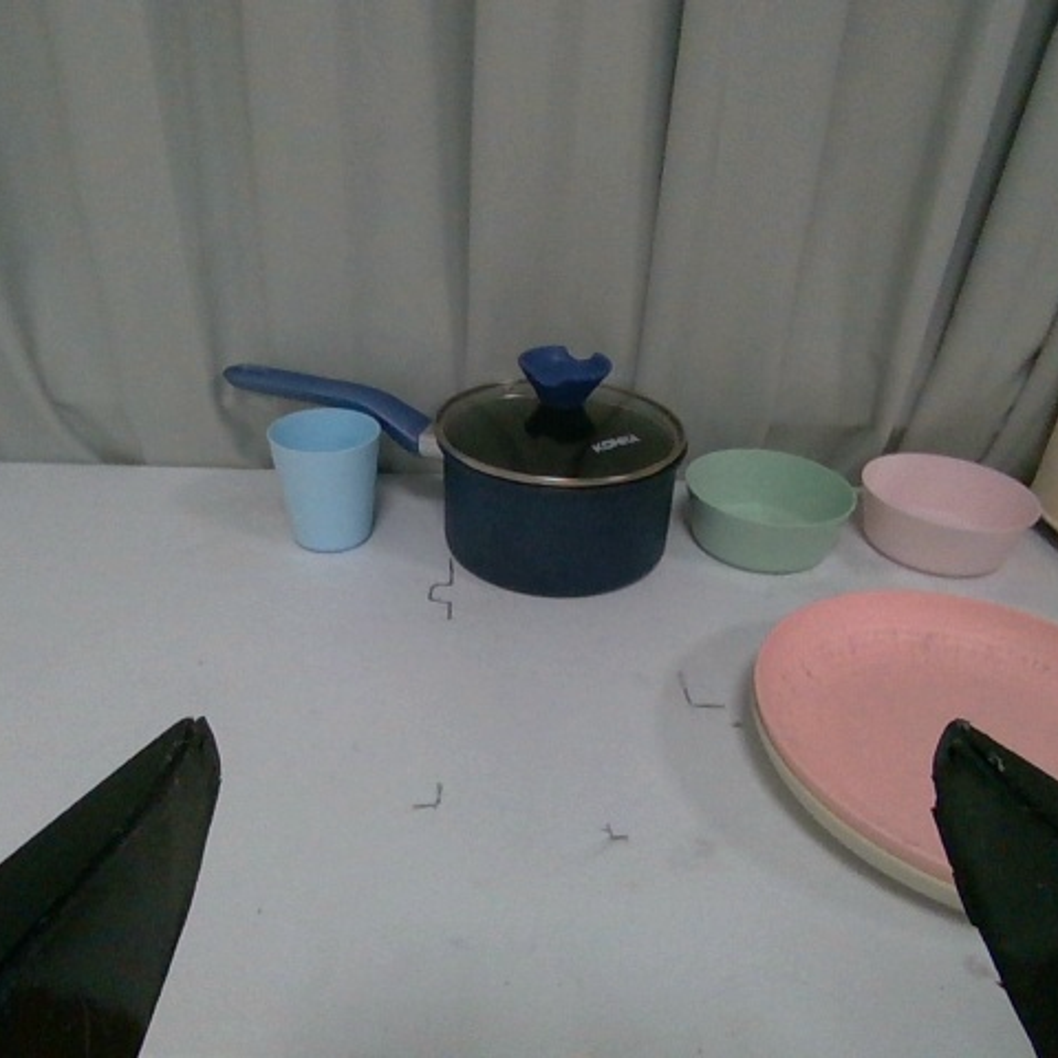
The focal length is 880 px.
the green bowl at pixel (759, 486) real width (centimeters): 11.5
